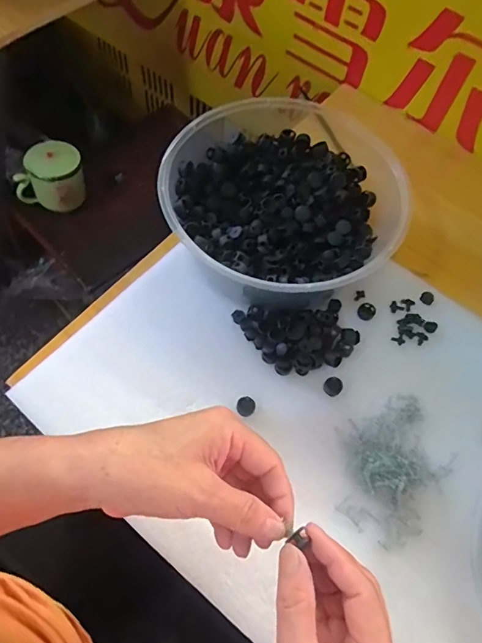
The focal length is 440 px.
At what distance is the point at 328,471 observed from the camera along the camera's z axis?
1.343 feet

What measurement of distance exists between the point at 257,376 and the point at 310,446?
0.275ft

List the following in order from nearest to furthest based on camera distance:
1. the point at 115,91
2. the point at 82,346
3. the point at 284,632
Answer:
the point at 284,632 < the point at 82,346 < the point at 115,91

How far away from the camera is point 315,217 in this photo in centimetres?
49.0

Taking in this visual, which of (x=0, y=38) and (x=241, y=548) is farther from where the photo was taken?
(x=0, y=38)

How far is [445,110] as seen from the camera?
0.613 meters

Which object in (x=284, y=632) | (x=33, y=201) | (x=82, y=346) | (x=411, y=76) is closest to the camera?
(x=284, y=632)

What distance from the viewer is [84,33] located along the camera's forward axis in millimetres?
1153

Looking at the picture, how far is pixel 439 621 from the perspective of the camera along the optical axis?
1.181 feet

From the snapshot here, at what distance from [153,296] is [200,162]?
16.0 cm

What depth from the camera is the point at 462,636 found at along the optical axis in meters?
0.354

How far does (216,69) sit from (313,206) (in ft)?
1.763

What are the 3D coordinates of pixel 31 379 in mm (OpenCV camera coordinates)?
(-207, 58, 436)

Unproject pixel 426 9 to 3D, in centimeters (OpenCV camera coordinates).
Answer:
(22.8, -38.3, 54.3)

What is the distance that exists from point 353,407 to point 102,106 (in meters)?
1.326

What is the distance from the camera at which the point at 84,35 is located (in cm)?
115.7

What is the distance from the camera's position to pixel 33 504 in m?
0.253

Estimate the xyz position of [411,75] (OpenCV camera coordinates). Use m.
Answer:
(0.235, -0.338, 0.608)

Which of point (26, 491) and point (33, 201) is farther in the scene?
point (33, 201)

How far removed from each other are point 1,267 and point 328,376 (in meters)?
1.019

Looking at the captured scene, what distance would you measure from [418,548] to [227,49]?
2.744 ft

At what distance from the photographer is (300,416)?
0.428 meters

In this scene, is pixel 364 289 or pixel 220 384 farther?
pixel 364 289
